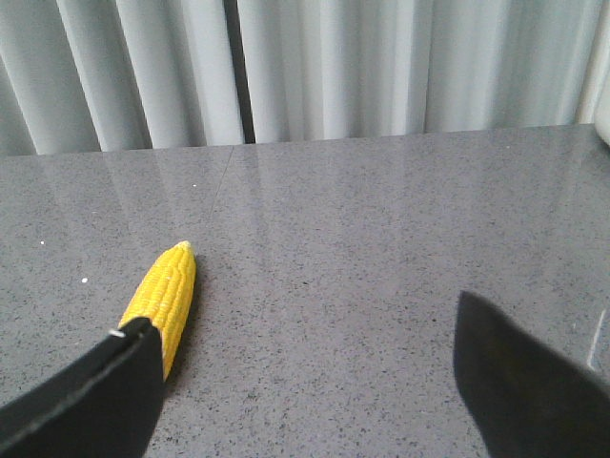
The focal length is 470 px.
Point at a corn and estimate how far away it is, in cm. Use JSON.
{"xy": [167, 292], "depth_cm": 39.8}
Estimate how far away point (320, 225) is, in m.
0.553
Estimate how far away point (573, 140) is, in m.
0.704
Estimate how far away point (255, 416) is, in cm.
34.4
